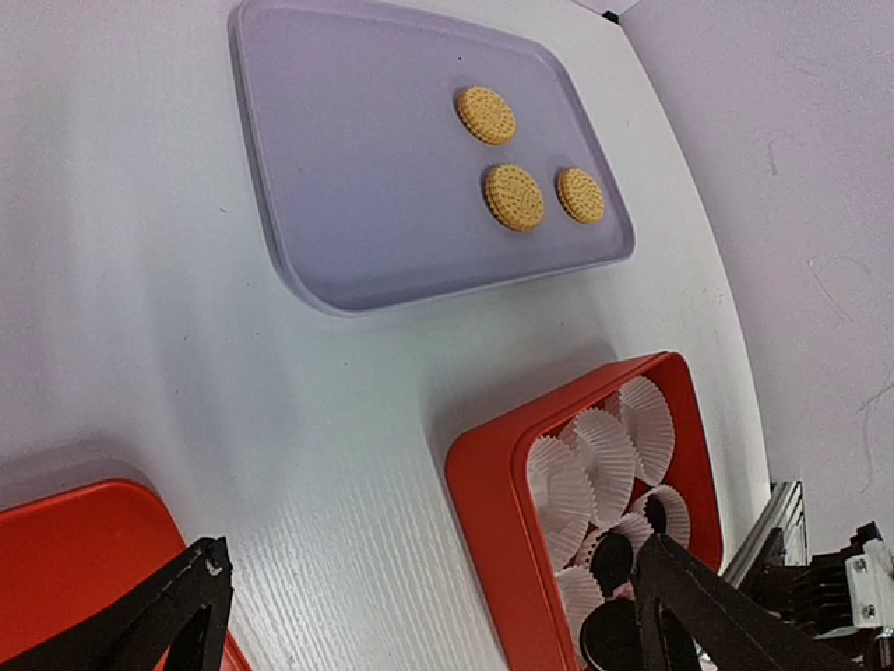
Q: fingertip offset to the lilac tray at (370,171) in gripper frame? -> left: 1.4 inches, up: 2.2 inches, forward: 8.3 inches
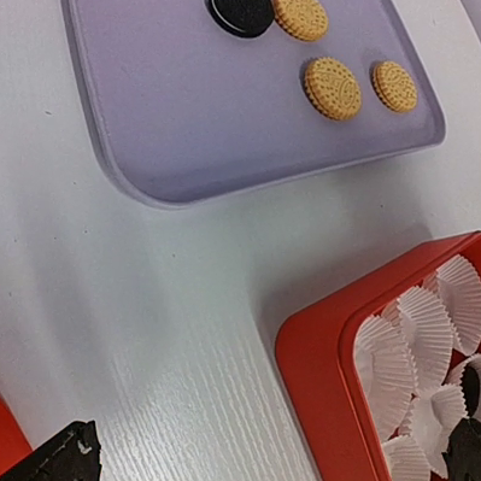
Q: fingertip offset to the lilac tray at (201,113) in gripper frame? -> left: 1.6 inches, up: 2.3 inches, forward: 6.7 inches
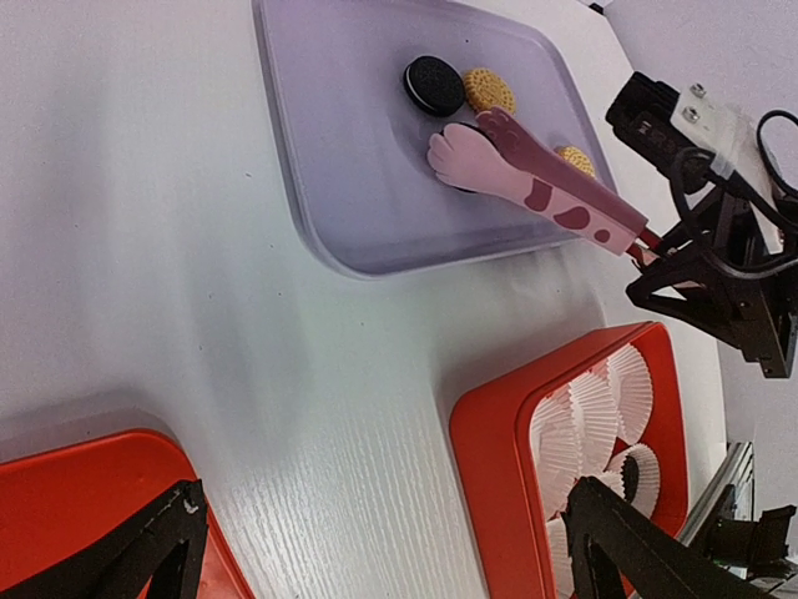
Q: fingertip offset to the lilac tray at (372,209) in gripper frame? -> left: 0.3 inches, up: 1.2 inches, forward: 6.6 inches
